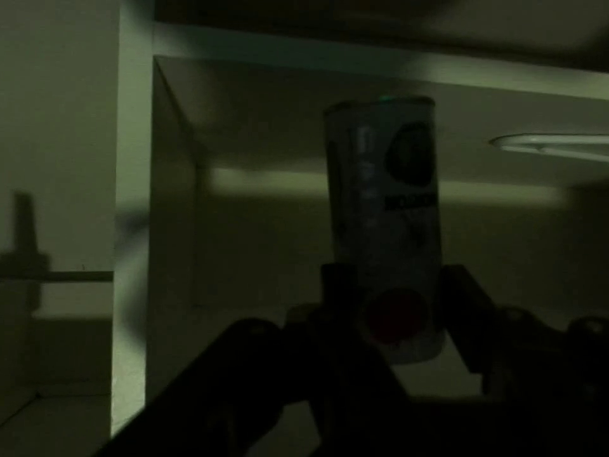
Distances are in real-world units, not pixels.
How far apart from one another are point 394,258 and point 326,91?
110mm

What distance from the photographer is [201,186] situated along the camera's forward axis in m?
0.562

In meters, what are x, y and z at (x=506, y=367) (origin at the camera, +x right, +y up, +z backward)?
(0.044, -0.030, -0.100)

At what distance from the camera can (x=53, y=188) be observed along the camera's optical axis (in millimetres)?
556

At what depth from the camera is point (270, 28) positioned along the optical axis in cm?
57.9

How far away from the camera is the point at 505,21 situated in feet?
1.770

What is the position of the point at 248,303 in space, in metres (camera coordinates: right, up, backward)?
(-0.069, -0.092, -0.570)

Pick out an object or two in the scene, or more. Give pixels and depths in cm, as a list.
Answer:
- upright panel [132, 190]: 18.7 cm
- dim grey can [379, 190]: 15.5 cm

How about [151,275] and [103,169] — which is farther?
[103,169]

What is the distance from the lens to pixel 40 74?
548 millimetres

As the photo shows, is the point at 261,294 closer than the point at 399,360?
No

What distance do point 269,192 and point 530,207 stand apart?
14.28 inches

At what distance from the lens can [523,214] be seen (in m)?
0.638

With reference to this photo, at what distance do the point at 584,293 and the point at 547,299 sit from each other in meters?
0.060

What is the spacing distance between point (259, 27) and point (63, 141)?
272mm

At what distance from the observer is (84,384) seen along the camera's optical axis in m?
0.528

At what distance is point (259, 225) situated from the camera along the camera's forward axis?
1.881 ft
